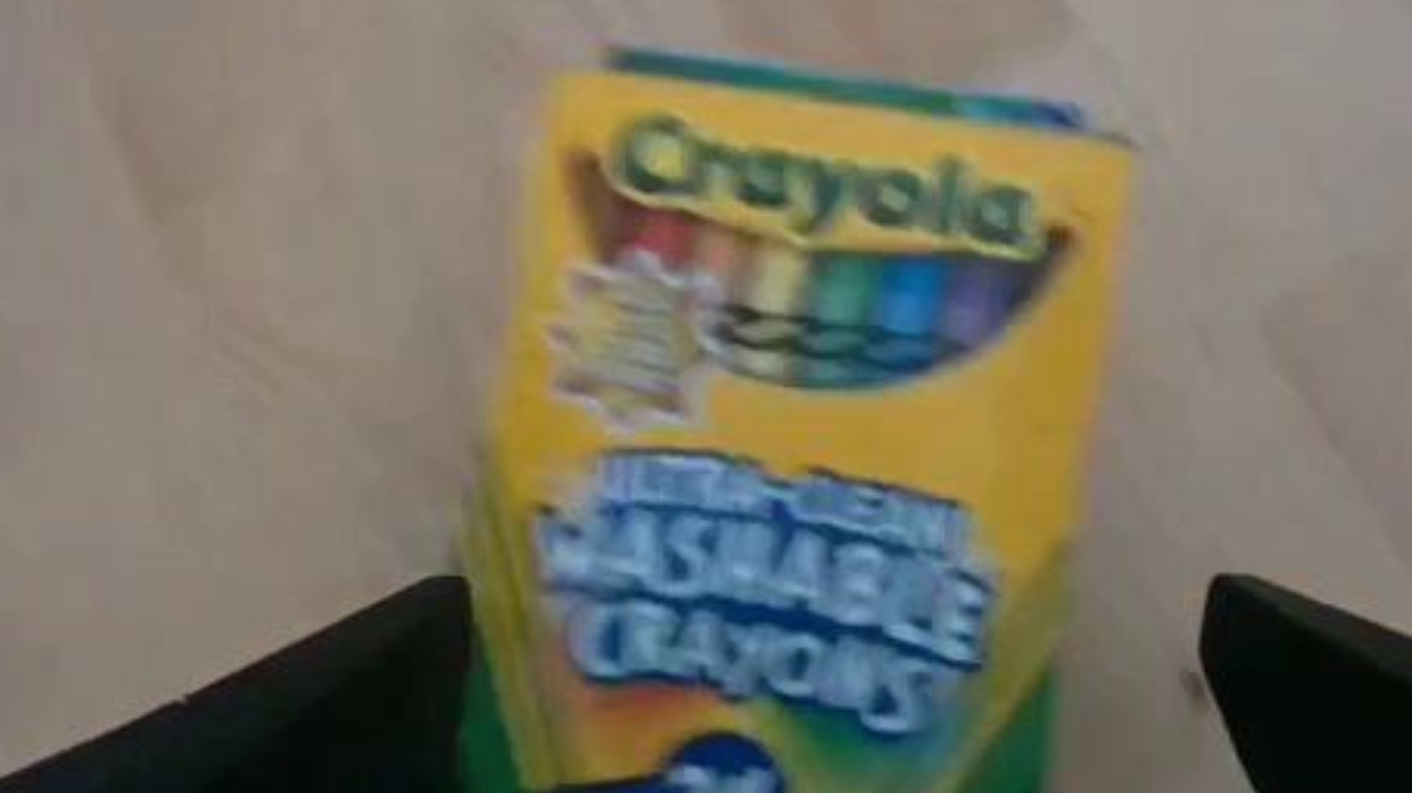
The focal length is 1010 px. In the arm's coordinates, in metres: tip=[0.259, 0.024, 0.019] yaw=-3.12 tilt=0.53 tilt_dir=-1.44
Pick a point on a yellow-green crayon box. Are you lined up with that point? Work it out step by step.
Yellow-green crayon box: pixel (766, 543)
Spot straight below the gripper: (833, 611)
Gap right in the picture ~ -0.008 m
Gap up in the picture ~ 0.007 m
Picture right, in the arm's axes = (cos(yaw), sin(yaw)) = (cos(-3.12), sin(-3.12)) = (-1.000, -0.022)
Picture up, in the arm's axes = (-sin(yaw), cos(yaw)) = (0.022, -1.000)
Move = gap right * picture right + gap up * picture up = -0.008 * (-1.000, -0.022) + 0.007 * (0.022, -1.000) = (0.008, -0.007) m
Target = tip + move = (0.259, 0.024) + (0.008, -0.007) = (0.267, 0.017) m
Distance to move = sqrt(0.008**2 + (-0.007)**2) = 0.011 m
Lined up (within 0.02 m)? 0.011 < 0.02, so yes
